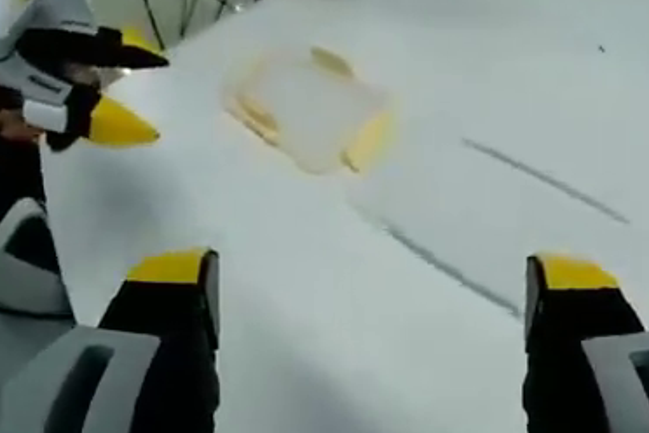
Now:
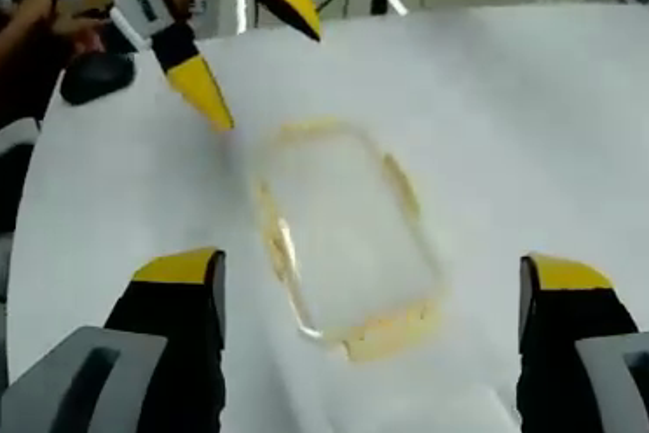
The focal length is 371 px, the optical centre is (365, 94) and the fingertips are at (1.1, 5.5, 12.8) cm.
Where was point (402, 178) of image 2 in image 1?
[338, 63]
